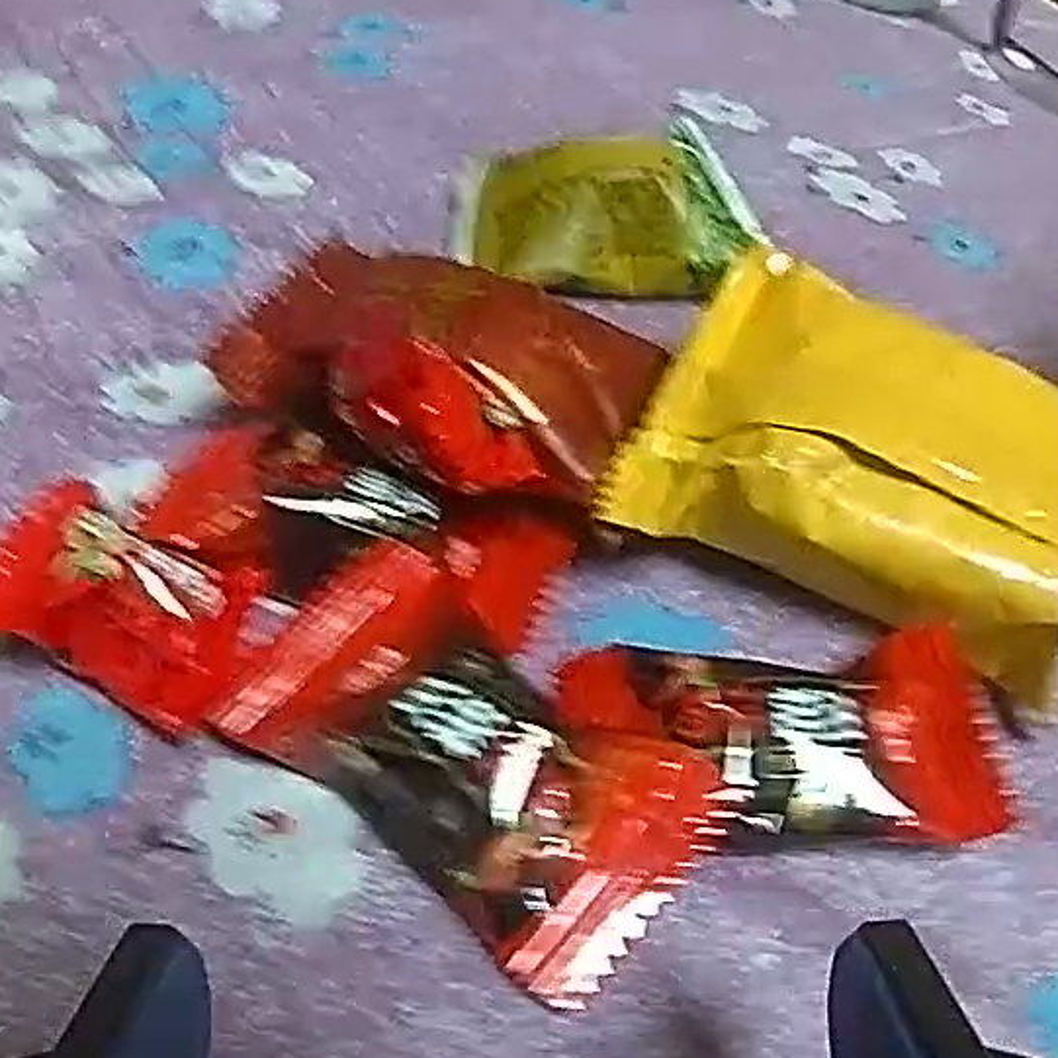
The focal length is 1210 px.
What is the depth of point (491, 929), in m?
0.149
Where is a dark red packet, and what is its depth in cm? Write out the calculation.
Pixel: (548, 834)
Edges: (294, 621), (657, 906)
Apparent size = √((657 - 294)² + (906 - 621)²) = 462 px
Actual size ≈ 6.2 cm
Depth = focal length · actual size / apparent size = 1210 · 6.2 / 462 = 16.2 cm
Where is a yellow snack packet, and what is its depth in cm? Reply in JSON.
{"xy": [820, 437], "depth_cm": 17.8}
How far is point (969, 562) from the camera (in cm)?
17.4
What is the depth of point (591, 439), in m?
0.186
